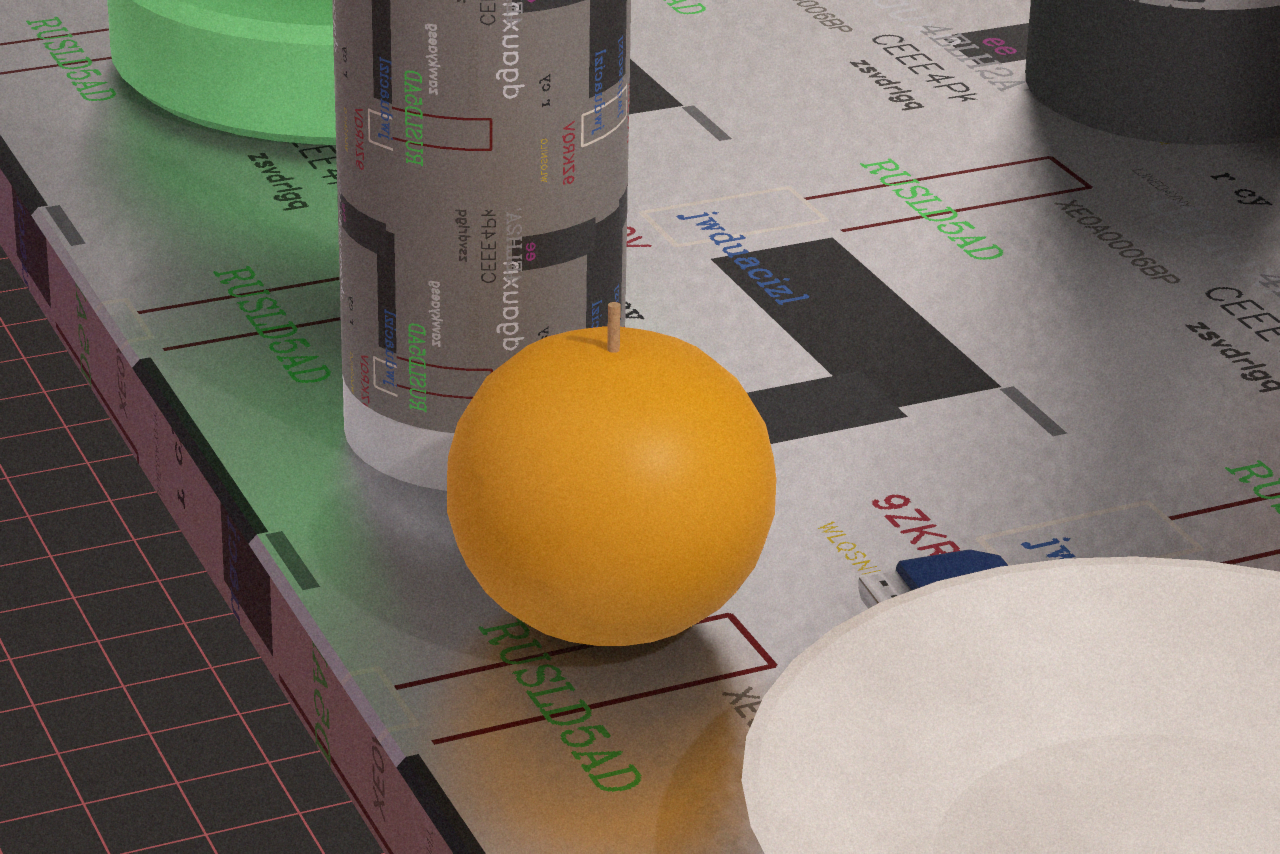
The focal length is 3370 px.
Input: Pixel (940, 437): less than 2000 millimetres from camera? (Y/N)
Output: Y
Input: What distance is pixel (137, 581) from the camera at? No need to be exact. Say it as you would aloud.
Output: Two thousand eighty-two millimetres
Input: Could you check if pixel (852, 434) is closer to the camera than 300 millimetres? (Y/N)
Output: N
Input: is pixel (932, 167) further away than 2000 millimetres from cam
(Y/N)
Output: N
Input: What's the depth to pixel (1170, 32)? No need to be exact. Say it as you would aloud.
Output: Nine hundred twenty-two millimetres
